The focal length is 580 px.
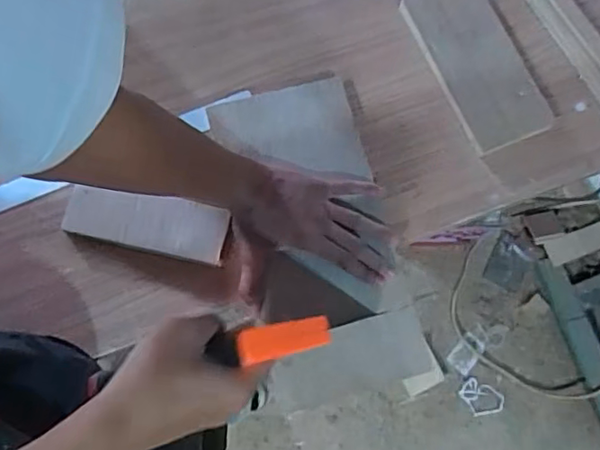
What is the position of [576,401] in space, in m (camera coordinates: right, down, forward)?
(0.608, 0.389, 1.261)

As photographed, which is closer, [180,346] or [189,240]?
[180,346]

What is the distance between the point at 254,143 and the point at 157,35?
18.2 cm

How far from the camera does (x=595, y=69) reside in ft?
2.123

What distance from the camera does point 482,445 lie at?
126.0cm

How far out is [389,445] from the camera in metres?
1.258

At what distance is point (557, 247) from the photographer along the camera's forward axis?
1337mm

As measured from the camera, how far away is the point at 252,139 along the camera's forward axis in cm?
62.6

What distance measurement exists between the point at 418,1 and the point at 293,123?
217 millimetres

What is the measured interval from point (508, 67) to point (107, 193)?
46.1cm

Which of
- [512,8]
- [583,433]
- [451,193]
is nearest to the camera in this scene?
[451,193]

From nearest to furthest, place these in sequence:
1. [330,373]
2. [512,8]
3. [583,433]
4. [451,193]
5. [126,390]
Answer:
[126,390], [330,373], [451,193], [512,8], [583,433]

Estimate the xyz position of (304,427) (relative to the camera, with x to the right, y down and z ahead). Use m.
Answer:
(0.010, 0.441, 1.272)

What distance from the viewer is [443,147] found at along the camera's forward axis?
0.645 metres

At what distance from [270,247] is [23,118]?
343 mm

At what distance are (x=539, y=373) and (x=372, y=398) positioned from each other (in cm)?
38.0

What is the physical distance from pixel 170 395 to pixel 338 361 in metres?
0.247

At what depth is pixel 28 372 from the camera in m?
0.451

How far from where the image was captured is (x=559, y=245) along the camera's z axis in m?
1.336

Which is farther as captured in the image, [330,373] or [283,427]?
[283,427]

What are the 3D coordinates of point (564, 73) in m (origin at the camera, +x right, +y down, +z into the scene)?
(0.311, -0.178, 0.671)

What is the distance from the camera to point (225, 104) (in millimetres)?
633

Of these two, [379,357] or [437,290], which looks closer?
[379,357]
